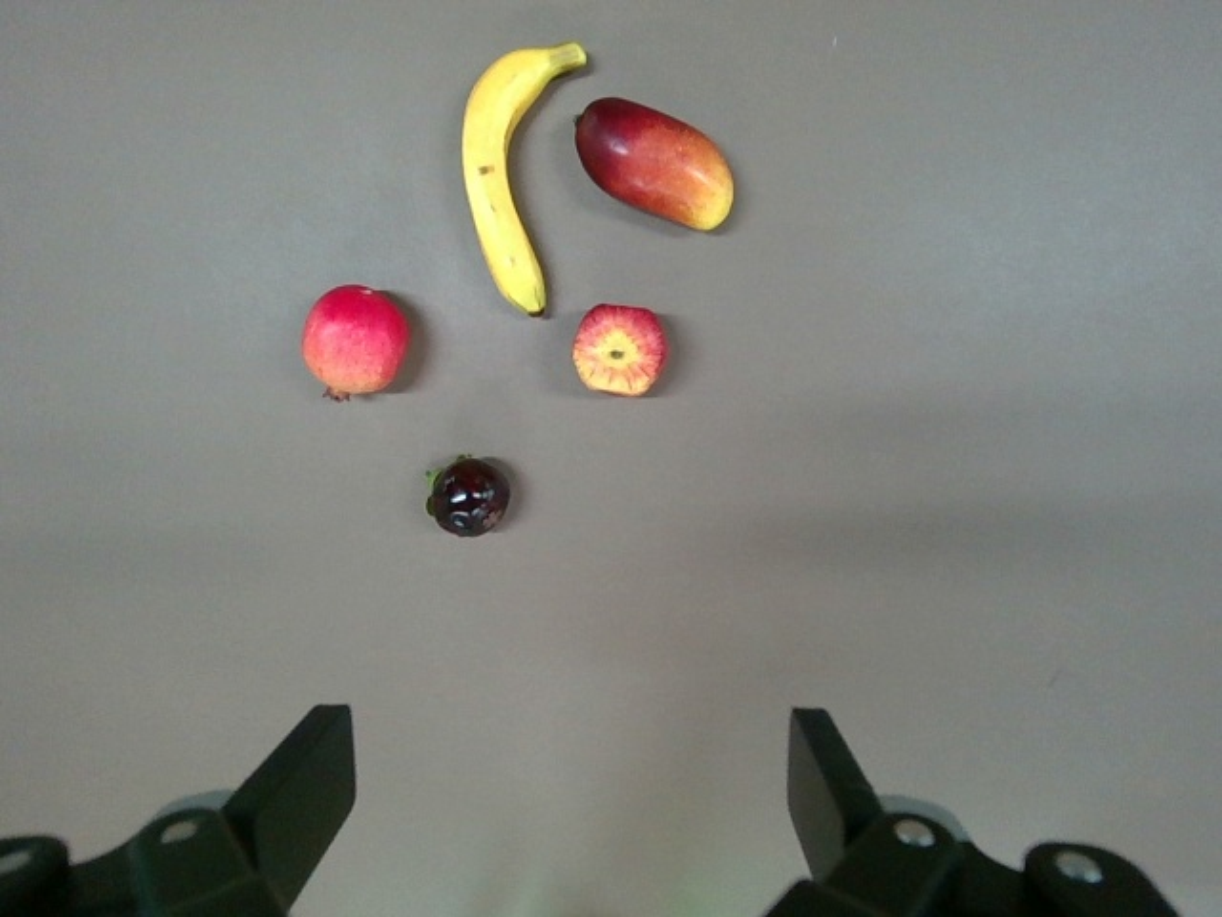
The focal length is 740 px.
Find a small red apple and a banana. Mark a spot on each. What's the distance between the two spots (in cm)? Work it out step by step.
Small red apple: pixel (621, 348), depth: about 51.3 cm
Banana: pixel (516, 81), depth: about 51.7 cm
Difference in the image plane: about 20.3 cm
Depth difference = 51.7 - 51.3 = 0.4 cm
Total distance = sqrt(difference in the image plane^2 + depth difference^2) = sqrt(20.3^2 + 0.4^2) = 20.3 cm
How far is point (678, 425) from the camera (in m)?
0.58
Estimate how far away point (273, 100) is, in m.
0.55
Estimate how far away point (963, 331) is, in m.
0.56
